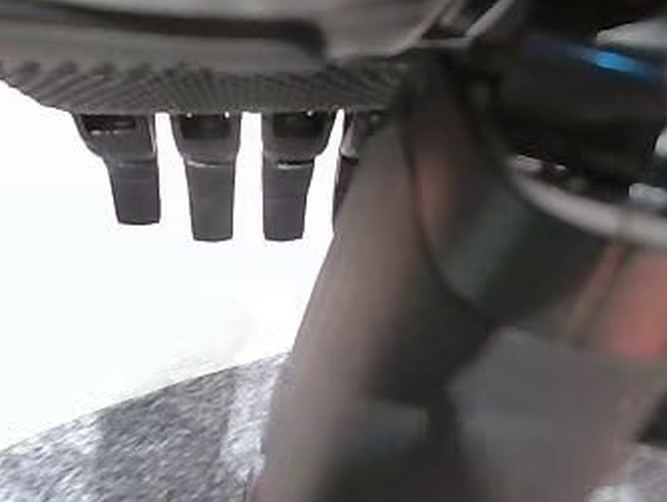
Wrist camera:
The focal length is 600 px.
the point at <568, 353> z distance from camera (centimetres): 7
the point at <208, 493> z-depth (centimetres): 49
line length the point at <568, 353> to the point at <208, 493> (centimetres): 48
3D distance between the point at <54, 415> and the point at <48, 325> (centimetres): 8
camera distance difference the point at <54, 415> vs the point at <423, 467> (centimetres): 40
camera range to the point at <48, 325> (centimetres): 50
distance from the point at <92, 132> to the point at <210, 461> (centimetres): 44
